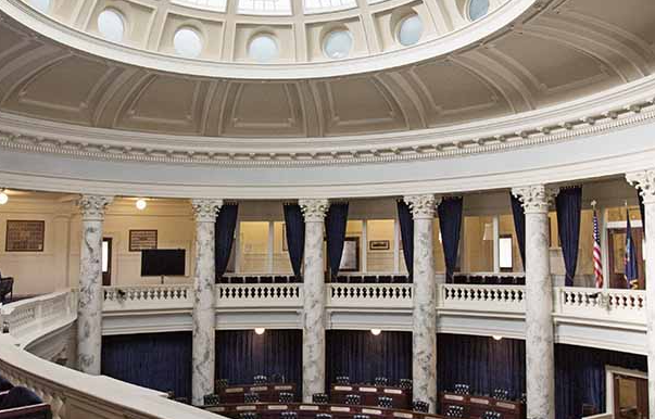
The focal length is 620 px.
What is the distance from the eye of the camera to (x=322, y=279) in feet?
57.3

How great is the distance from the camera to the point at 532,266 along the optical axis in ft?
47.4

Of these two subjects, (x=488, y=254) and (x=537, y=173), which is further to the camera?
(x=488, y=254)

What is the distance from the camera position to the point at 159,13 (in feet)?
49.5

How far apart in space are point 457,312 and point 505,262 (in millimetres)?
3914

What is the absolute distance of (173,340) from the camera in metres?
18.5

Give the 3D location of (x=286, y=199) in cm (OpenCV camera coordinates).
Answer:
(-117, -28, 1772)

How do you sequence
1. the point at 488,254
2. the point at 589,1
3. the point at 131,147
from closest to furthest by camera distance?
the point at 589,1
the point at 131,147
the point at 488,254

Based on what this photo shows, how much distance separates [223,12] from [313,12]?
88.5 inches

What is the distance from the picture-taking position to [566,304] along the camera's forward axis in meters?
14.2

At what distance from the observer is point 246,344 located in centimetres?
1888

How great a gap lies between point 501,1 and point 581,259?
8329 mm

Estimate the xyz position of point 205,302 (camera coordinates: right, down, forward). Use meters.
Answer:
(-3.36, 2.58, 17.21)

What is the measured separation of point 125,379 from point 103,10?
385 inches

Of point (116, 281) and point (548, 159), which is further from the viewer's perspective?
point (116, 281)

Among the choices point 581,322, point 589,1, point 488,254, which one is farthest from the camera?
point 488,254

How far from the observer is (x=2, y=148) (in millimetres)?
15099

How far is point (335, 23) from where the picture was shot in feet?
51.4

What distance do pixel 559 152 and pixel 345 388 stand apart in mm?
8235

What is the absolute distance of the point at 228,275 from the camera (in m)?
19.4

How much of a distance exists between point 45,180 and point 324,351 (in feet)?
27.9

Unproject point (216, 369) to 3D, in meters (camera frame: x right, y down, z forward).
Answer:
(-3.32, 4.83, 18.66)

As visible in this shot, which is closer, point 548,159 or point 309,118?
point 548,159
